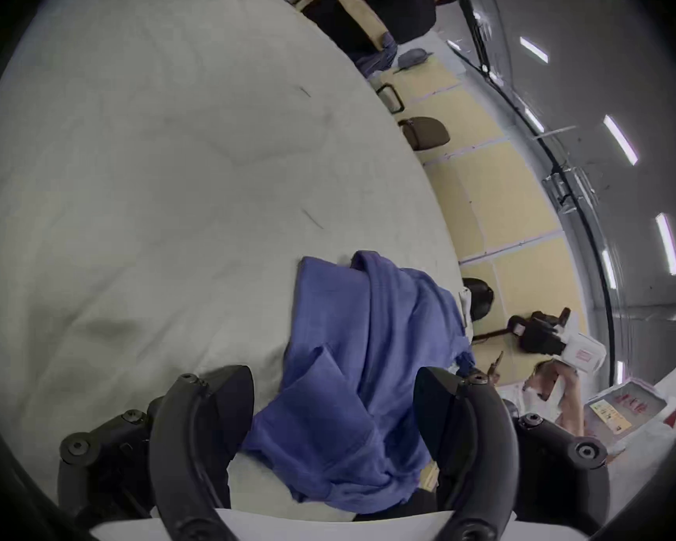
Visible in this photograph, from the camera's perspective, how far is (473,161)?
1.59m

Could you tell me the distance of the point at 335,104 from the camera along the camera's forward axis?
28.0 cm

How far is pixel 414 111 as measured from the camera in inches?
78.33

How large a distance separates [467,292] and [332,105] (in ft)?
3.20

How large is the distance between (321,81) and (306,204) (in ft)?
0.89

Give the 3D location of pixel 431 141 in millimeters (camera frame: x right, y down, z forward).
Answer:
(708, -977, 1408)

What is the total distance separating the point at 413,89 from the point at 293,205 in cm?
303.0

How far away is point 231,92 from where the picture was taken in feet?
0.38

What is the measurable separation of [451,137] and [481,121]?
0.40 meters

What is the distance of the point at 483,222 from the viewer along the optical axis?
1.50 metres

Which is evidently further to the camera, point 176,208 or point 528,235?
point 528,235

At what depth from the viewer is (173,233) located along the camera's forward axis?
0.08m

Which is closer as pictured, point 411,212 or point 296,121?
point 296,121

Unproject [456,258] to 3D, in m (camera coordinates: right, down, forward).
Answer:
(0.693, -0.068, 1.191)

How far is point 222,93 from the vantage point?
0.11m

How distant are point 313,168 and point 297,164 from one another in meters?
0.02

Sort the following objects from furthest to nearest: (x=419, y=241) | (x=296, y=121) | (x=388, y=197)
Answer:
(x=419, y=241)
(x=388, y=197)
(x=296, y=121)

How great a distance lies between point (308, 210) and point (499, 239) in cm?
178.9

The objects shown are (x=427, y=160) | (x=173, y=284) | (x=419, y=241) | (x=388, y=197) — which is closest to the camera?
(x=173, y=284)

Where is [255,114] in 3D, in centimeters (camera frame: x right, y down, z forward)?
(-6.2, -11.8, 13.4)

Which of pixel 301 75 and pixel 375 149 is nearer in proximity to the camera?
pixel 301 75

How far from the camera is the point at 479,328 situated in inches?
55.63

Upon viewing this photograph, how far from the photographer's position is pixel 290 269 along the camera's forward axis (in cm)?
13.1
